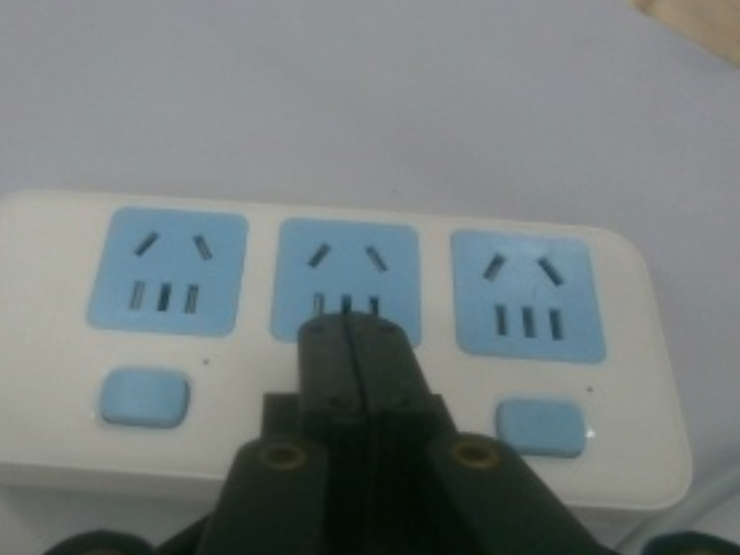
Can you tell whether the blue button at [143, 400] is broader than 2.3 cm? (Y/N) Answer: N
